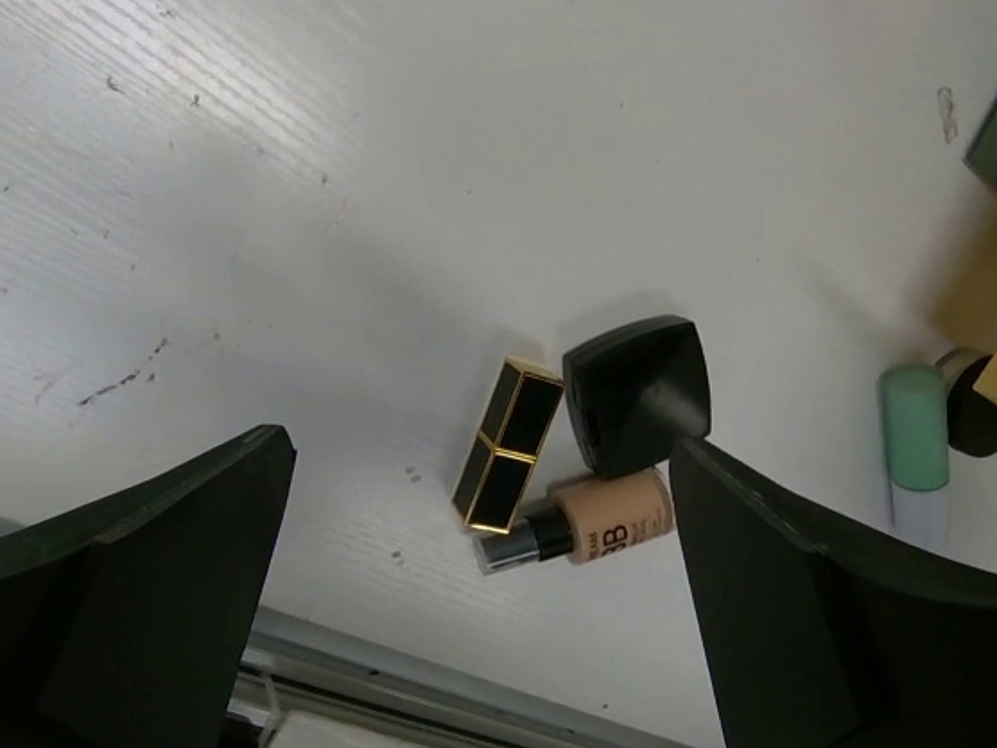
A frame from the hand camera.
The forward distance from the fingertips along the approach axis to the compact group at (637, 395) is 11.5 centimetres.
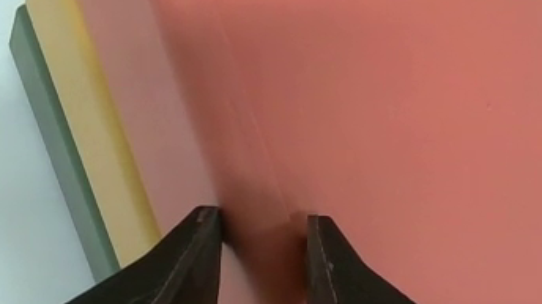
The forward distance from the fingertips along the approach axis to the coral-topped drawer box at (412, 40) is 5.1 centimetres.
